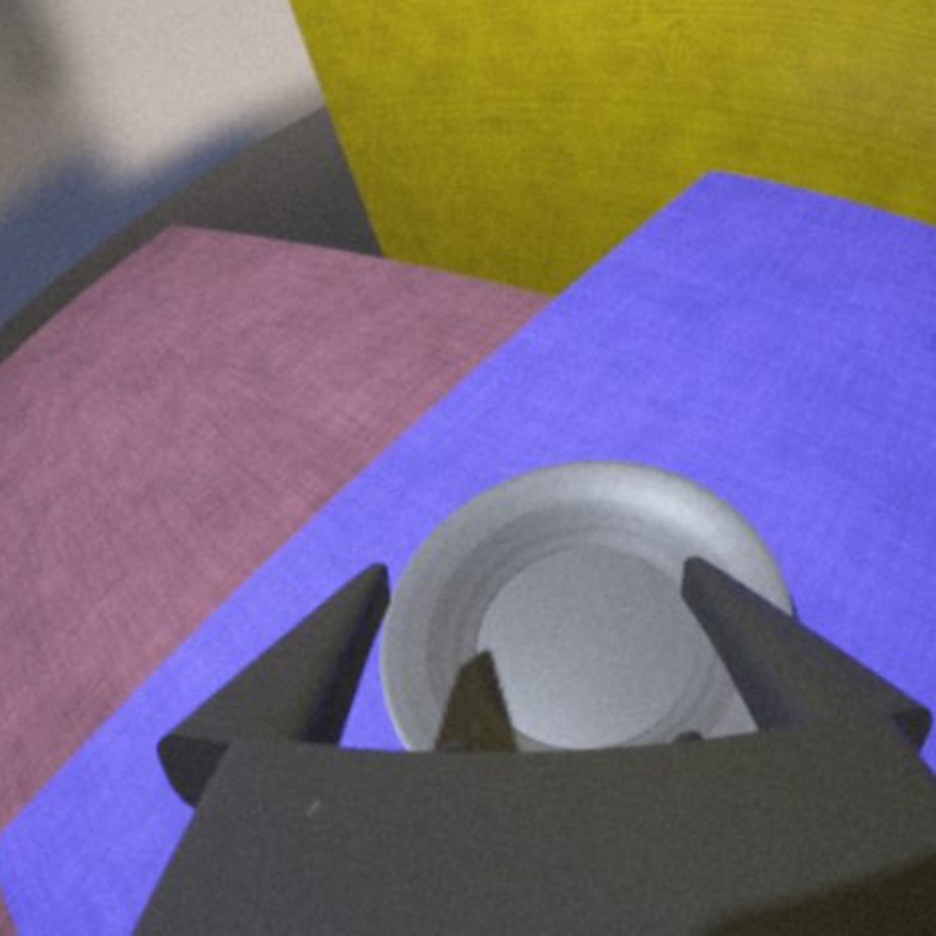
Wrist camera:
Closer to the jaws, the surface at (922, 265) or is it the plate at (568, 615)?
the plate
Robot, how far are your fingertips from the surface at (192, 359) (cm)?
37.2 cm
